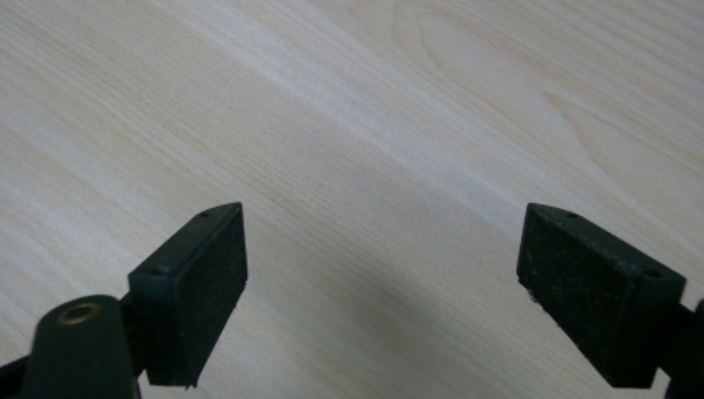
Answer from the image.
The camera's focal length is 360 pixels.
> Depth of the surface at [324, 331] from the viewer? [inches] A rough figure will do.
5
> What's the depth of the surface at [130, 123] in this frame? [inches] A rough figure will do.
6
> Pick the nearer of the surface at [68, 313] and the surface at [407, 83].
surface at [68, 313]
> how far away is the surface at [578, 201] from the camera in this shot
[inches] A rough figure will do.
6
> Distance of the surface at [97, 286] from the lens? [inches] A rough figure will do.
5
> Find the distance between the surface at [153, 306] and the surface at [130, 123]. [inches] A rough figure will do.
5
